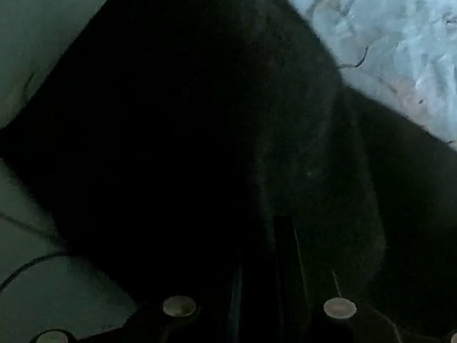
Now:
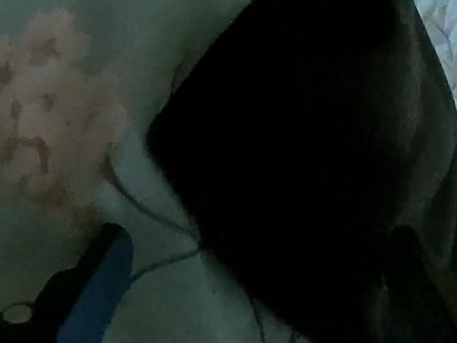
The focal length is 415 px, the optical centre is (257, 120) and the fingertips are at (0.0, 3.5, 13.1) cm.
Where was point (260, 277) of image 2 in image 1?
[126, 272]
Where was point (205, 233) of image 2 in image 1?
[63, 233]
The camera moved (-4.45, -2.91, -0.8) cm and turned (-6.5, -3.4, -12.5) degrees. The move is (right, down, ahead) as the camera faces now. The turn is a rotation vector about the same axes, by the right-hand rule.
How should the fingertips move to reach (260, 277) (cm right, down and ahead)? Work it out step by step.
In image 1: (126, 272)
Lens distortion: too large to triangulate
Estimated depth ≈ 14.1 cm
Right of the camera ≈ 0.1 cm
Down from the camera ≈ 5.6 cm
From the fingertips = (right, down, depth) − fingertips = (0.1, 5.6, 14.1) − (0.0, 3.5, 13.1) = (0.1, 2.1, 1.0) cm
Between the fingers? no
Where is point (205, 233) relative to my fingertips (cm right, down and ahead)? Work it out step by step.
In image 1: (63, 233)
Lens distortion: too large to triangulate
Estimated depth ≈ 14.3 cm
Right of the camera ≈ -1.9 cm
Down from the camera ≈ 4.0 cm
From the fingertips = (right, down, depth) − fingertips = (-1.9, 4.0, 14.3) − (0.0, 3.5, 13.1) = (-1.9, 0.5, 1.2) cm
Between the fingers? maybe
